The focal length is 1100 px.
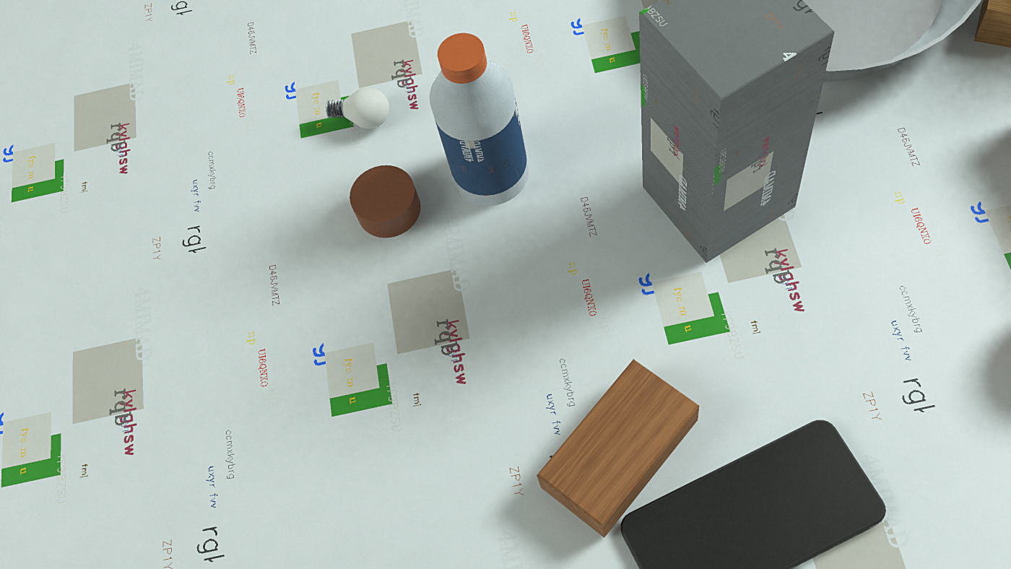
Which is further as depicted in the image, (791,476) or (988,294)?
(988,294)

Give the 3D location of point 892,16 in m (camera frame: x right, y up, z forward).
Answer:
(0.294, 0.203, 0.834)

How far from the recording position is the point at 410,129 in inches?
33.38

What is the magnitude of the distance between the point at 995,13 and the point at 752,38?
0.29 metres

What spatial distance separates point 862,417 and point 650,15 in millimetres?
291

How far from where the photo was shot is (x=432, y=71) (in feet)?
2.85

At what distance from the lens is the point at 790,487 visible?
2.238 ft

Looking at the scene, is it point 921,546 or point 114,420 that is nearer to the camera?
point 921,546

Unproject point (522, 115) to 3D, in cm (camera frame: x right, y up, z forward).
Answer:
(1.3, 13.0, 84.1)

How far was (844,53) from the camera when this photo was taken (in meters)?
0.82

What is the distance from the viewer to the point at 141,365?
78.5 cm

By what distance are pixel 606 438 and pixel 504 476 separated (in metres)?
0.08

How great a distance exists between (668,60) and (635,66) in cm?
22.3

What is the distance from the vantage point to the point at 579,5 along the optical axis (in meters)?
0.88

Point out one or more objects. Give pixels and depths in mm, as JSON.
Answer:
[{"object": "block", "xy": [618, 447], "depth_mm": 684}, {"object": "cap", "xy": [385, 201], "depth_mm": 793}]

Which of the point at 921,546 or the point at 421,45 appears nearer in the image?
the point at 921,546

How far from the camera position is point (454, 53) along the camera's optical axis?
2.273ft

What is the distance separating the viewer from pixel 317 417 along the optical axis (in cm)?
75.1
